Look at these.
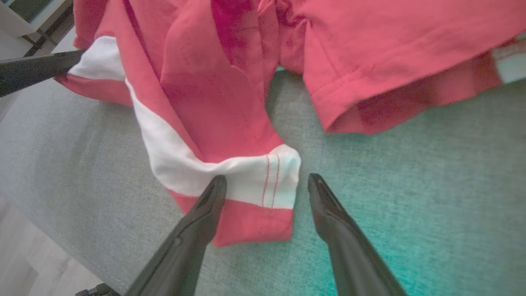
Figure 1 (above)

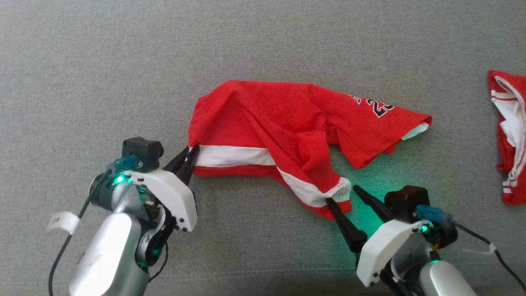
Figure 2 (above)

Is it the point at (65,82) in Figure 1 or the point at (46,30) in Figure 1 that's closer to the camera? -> point at (65,82) in Figure 1
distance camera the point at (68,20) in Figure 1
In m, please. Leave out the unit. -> 1.516
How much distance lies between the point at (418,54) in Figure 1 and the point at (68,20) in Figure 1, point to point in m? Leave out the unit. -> 2.436
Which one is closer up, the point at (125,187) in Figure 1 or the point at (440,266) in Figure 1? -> point at (440,266) in Figure 1
